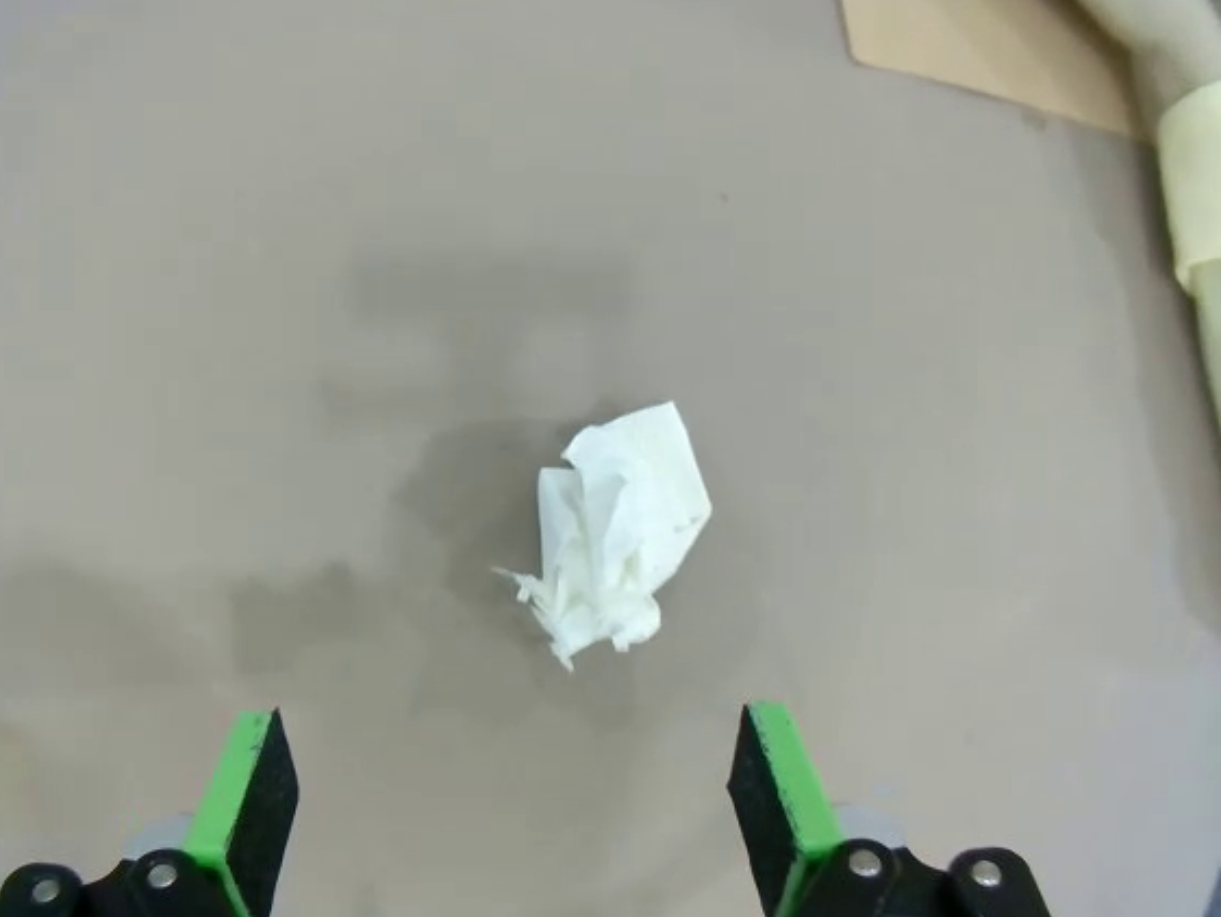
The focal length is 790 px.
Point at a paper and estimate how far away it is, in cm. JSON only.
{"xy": [624, 516], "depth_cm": 18.8}
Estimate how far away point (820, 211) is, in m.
0.224
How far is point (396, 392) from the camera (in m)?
0.219
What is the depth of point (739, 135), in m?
0.219
